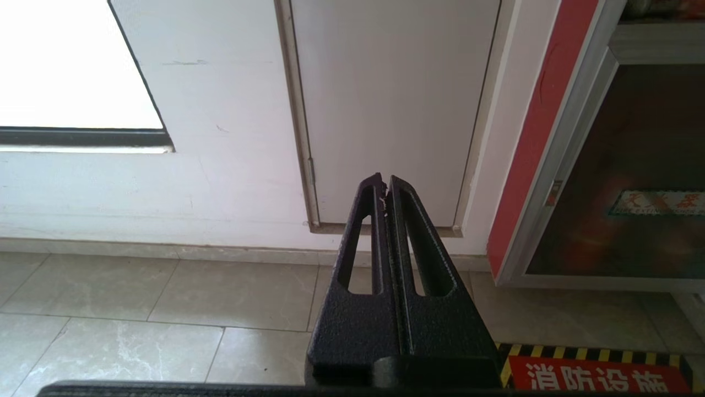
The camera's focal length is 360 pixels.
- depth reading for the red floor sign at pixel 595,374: 43.2 in.
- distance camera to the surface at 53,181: 51.4 in.
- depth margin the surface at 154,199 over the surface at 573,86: 22.9 in.
